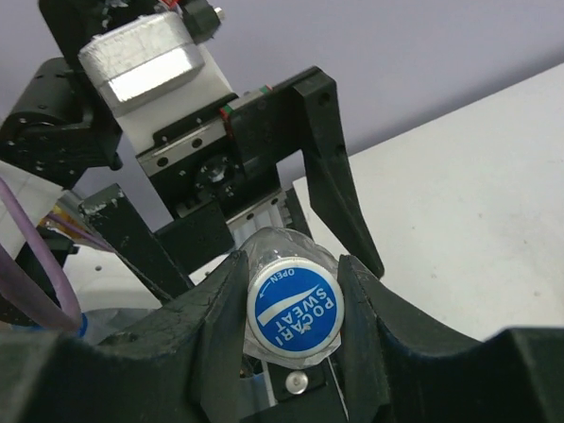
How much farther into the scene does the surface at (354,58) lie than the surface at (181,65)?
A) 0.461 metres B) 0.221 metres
A) 0.461 metres
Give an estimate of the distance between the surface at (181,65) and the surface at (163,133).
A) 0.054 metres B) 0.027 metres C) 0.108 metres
A) 0.054 metres
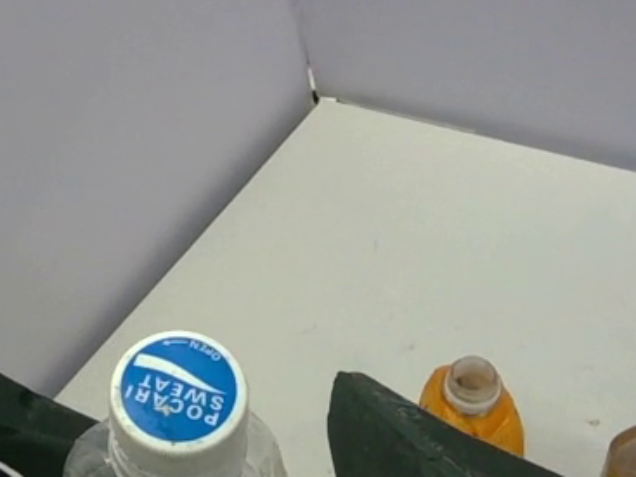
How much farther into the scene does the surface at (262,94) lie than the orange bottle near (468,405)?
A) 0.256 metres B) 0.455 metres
B) 0.455 metres
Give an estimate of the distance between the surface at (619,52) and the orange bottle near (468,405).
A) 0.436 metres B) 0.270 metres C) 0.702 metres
A) 0.436 metres
